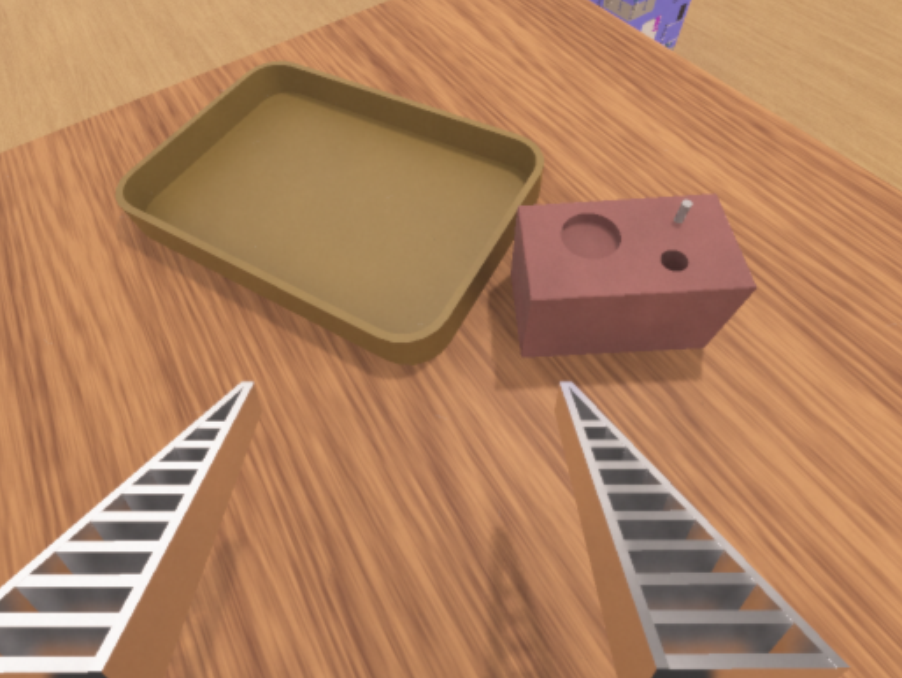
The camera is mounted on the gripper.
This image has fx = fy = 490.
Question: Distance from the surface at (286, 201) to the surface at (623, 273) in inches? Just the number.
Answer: 8.1

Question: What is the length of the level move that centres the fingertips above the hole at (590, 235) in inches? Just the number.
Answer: 4.3

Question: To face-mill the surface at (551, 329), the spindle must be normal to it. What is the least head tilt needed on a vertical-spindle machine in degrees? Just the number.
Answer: 90

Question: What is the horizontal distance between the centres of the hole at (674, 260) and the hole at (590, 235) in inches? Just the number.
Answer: 1.4

